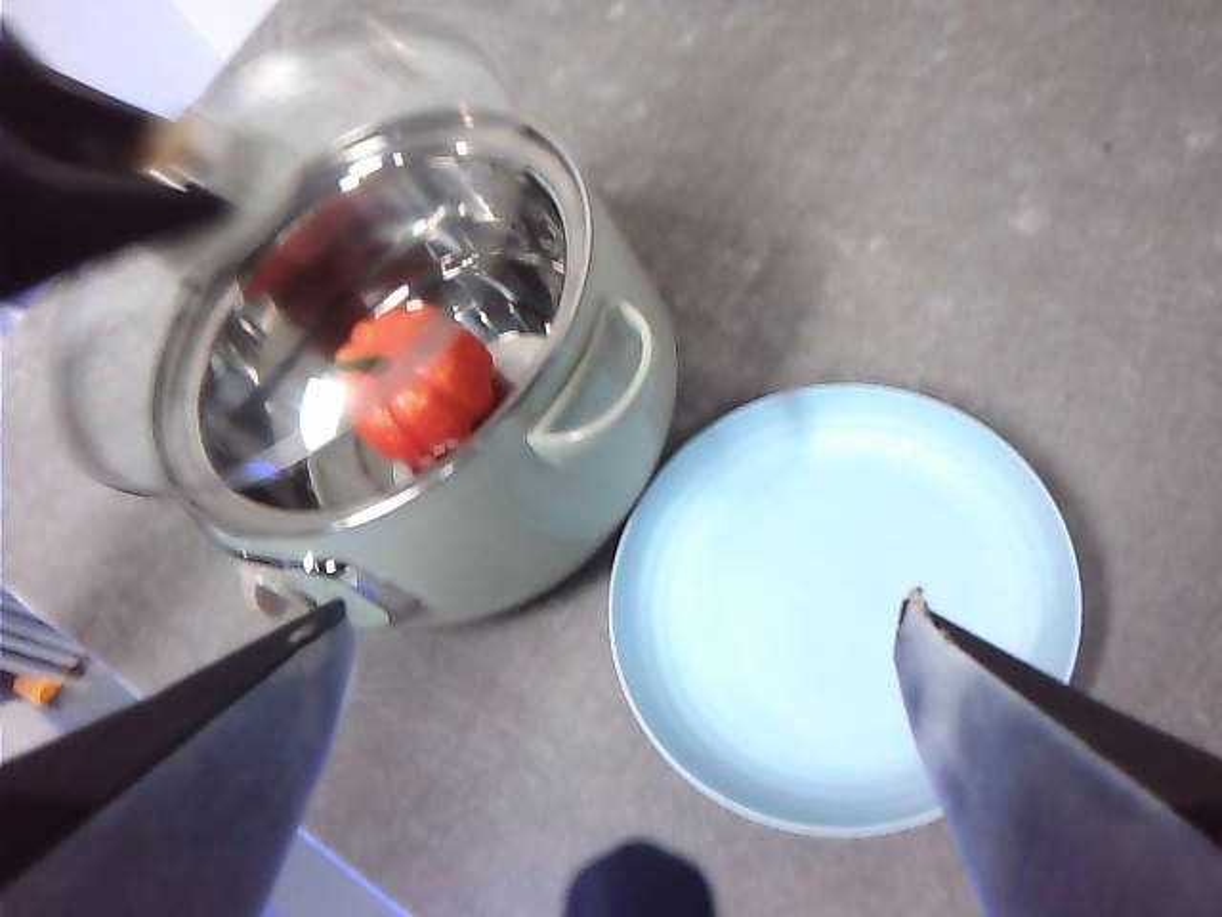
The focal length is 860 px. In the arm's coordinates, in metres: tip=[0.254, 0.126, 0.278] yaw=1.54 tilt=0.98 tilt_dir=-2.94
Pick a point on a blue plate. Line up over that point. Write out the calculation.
Blue plate: pixel (841, 602)
Where the gripper would land: (829, 863)
Offset right in the picture ≈ 0.019 m
Offset up in the picture ≈ 0.105 m
Picture right, in the arm's axes = (cos(yaw), sin(yaw)) = (cos(1.54), sin(1.54)) = (0.031, 1.000)
Picture up, in the arm's axes = (-sin(yaw), cos(yaw)) = (-1.000, 0.031)
Move = offset right × picture right + offset up × picture up = 0.019 × (0.031, 1.000) + 0.105 × (-1.000, 0.031) = (-0.104, 0.022) m
Goal = tip + move = (0.254, 0.126) + (-0.104, 0.022) = (0.150, 0.148) m
Distance to move = √((-0.104)² + 0.022²) = 0.106 m
Lined up before the move (within 0.02 m)? 0.106 ≥ 0.02, so no
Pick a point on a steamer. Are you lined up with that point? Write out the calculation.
Steamer: pixel (556, 480)
Where the gripper would land: (829, 863)
Offset right in the picture ≈ -0.088 m
Offset up in the picture ≈ 0.140 m
Picture right, in the arm's axes = (cos(yaw), sin(yaw)) = (cos(1.54), sin(1.54)) = (0.031, 1.000)
Picture up, in the arm's axes = (-sin(yaw), cos(yaw)) = (-1.000, 0.031)
Move = offset right × picture right + offset up × picture up = -0.088 × (0.031, 1.000) + 0.140 × (-1.000, 0.031) = (-0.143, -0.084) m
Goal = tip + move = (0.254, 0.126) + (-0.143, -0.084) = (0.111, 0.042) m
Distance to move = √((-0.143)² + (-0.084)²) = 0.166 m
Lined up (within 0.02 m)? 0.166 ≥ 0.02, so no
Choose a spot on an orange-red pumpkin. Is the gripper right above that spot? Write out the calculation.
Orange-red pumpkin: pixel (424, 388)
Where the gripper would land: (829, 863)
Offset right in the picture ≈ -0.150 m
Offset up in the picture ≈ 0.190 m
Picture right, in the arm's axes = (cos(yaw), sin(yaw)) = (cos(1.54), sin(1.54)) = (0.031, 1.000)
Picture up, in the arm's axes = (-sin(yaw), cos(yaw)) = (-1.000, 0.031)
Move = offset right × picture right + offset up × picture up = -0.150 × (0.031, 1.000) + 0.190 × (-1.000, 0.031) = (-0.195, -0.144) m
Goal = tip + move = (0.254, 0.126) + (-0.195, -0.144) = (0.059, -0.018) m
Distance to move = √((-0.195)² + (-0.144)²) = 0.242 m
Lined up (within 0.02 m)? 0.242 ≥ 0.02, so no
